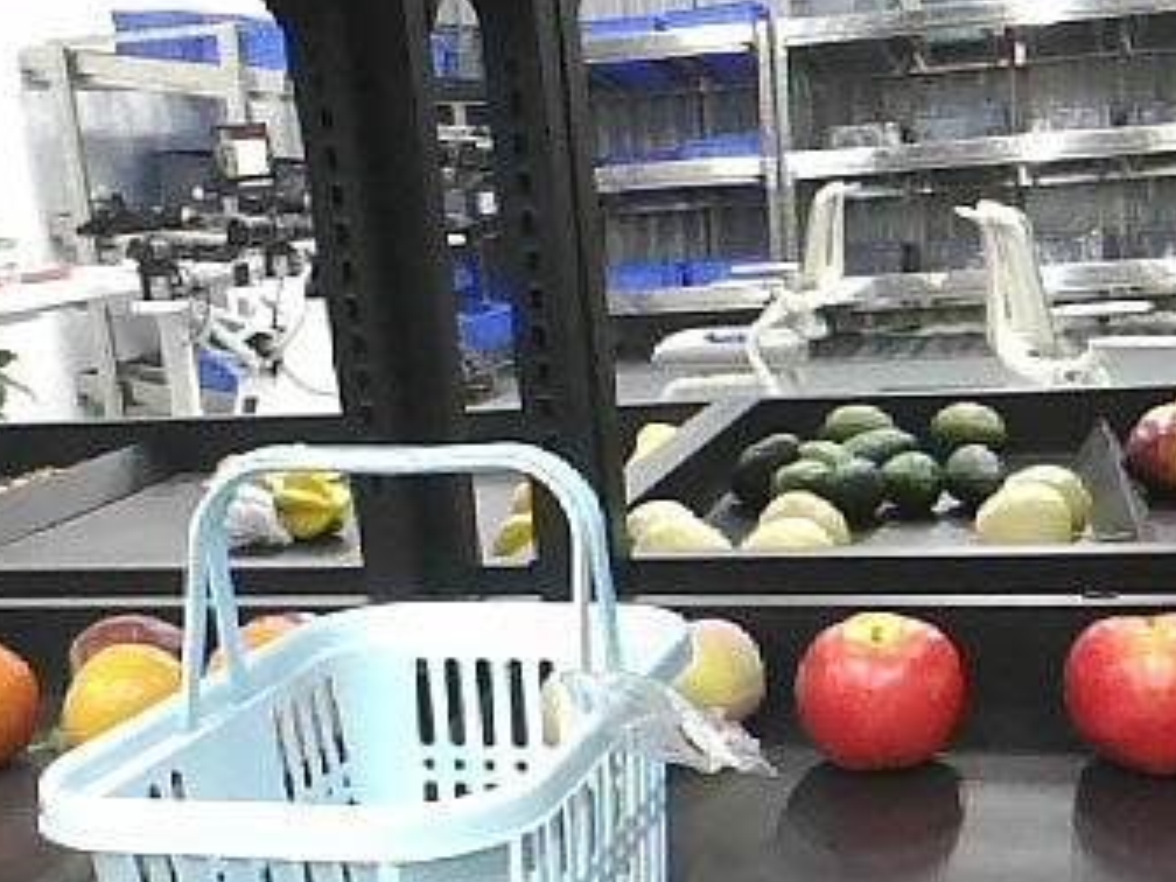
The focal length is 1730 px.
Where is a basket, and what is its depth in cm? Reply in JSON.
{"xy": [372, 852], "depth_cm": 57.4}
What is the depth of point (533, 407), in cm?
115.5
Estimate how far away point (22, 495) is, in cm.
187.3
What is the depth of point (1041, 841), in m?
0.900
